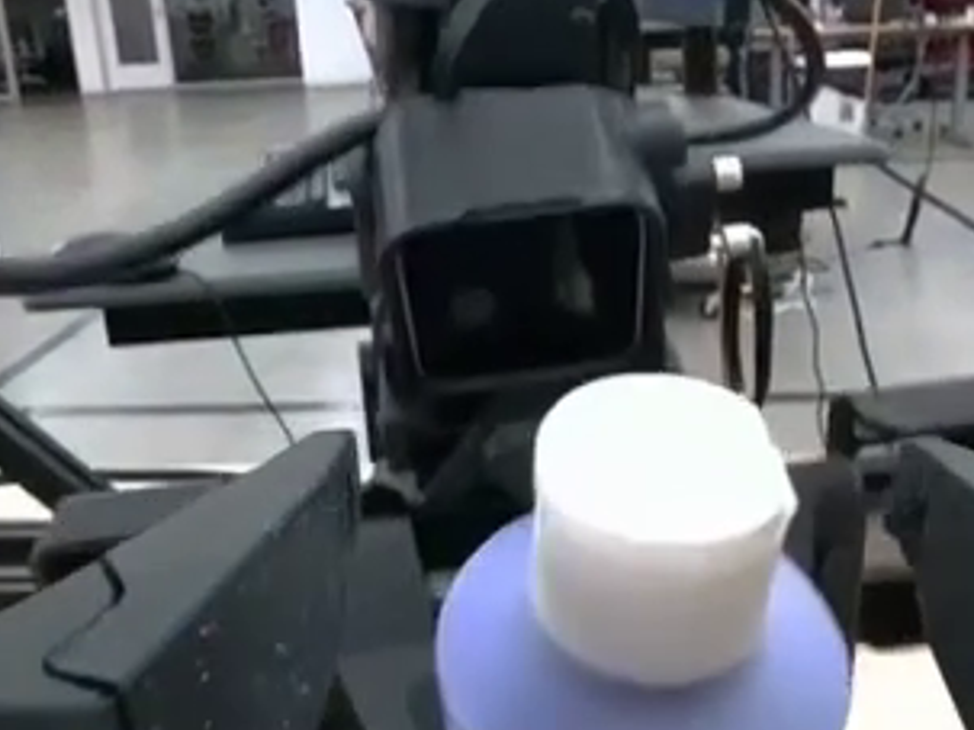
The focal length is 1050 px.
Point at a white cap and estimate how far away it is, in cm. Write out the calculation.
Pixel: (663, 516)
Opposite edges: (659, 683), (668, 374)
Apparent size = sqrt((668 - 659)^2 + (683 - 374)^2) = 309 px
Real size ≈ 3.3 cm
Distance from the camera = focal length * real size / apparent size = 1050 * 3.3 / 309 = 11.2 cm
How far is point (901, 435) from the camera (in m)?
0.181
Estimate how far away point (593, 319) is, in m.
0.194
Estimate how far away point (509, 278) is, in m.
0.183
